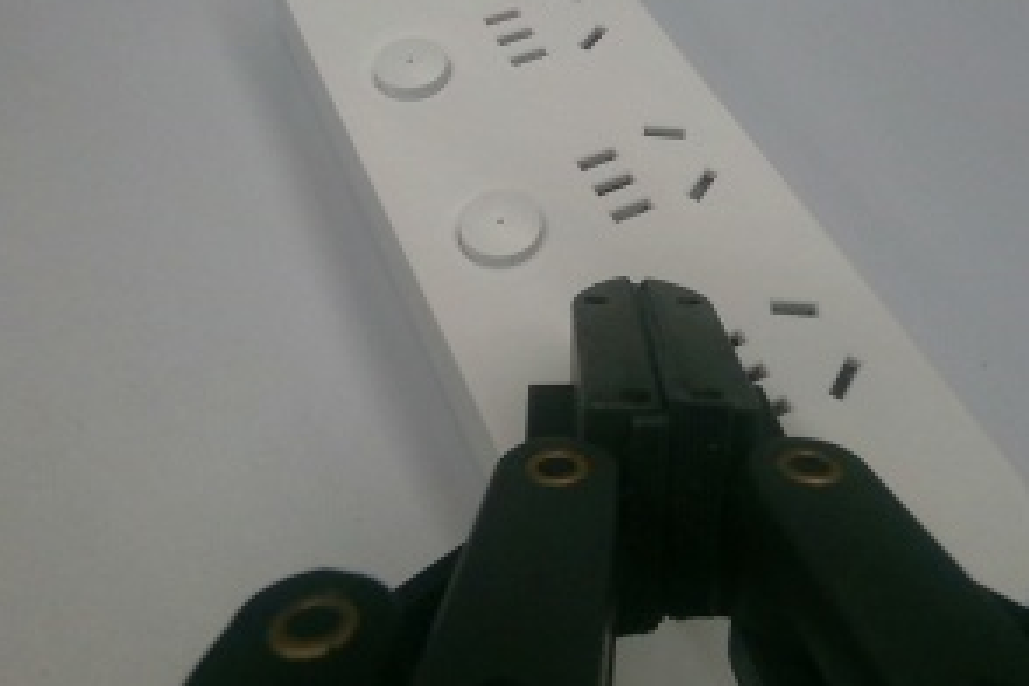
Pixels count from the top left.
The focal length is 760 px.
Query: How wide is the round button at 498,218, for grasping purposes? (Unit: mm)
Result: My estimate is 14 mm.
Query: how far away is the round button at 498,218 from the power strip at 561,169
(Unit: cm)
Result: Close to 1.6 cm.
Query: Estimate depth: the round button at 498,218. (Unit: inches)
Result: Estimated at 5.1 in.
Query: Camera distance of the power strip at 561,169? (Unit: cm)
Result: Around 13.7 cm.
